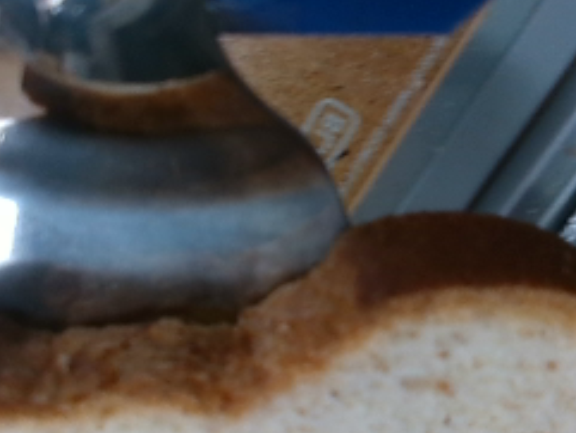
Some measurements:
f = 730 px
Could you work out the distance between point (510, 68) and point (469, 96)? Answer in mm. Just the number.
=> 11
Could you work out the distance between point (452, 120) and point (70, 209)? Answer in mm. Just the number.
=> 111
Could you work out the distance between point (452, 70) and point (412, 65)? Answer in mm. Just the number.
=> 66
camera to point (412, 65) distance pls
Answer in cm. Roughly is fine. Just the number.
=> 24
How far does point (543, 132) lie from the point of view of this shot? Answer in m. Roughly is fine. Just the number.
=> 0.17
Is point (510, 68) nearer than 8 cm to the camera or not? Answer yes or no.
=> no
